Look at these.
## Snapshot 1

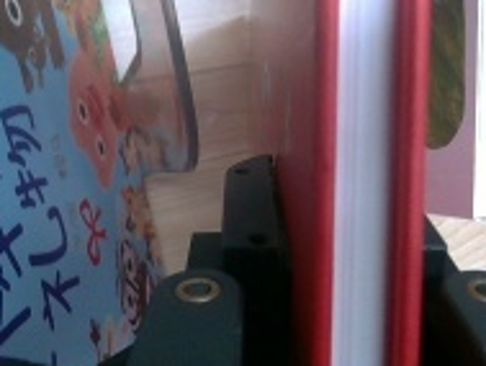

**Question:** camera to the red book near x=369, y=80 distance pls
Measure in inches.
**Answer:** around 2.6 inches

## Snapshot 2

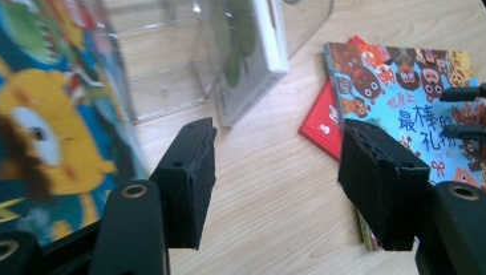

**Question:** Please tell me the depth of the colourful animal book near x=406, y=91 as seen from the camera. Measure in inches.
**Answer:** around 15.3 inches

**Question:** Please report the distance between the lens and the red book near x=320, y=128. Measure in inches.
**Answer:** around 13.5 inches

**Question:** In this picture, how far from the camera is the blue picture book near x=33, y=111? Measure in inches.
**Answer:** around 6.3 inches

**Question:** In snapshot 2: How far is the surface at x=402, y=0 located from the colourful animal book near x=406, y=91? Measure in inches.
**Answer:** around 7.3 inches

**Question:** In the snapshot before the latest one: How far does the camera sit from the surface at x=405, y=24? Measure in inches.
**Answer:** around 2.6 inches

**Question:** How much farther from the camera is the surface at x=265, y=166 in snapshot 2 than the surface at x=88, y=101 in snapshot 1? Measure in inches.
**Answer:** 4.0 inches

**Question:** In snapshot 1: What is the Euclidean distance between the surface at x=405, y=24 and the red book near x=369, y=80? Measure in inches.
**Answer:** around 0.3 inches

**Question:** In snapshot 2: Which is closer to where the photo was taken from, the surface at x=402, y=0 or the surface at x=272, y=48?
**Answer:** the surface at x=272, y=48

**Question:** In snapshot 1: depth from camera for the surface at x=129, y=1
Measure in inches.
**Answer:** around 11.0 inches

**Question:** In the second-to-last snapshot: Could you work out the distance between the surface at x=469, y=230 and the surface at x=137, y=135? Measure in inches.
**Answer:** around 8.5 inches

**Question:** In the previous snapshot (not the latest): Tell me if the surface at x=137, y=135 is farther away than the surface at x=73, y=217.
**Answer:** yes

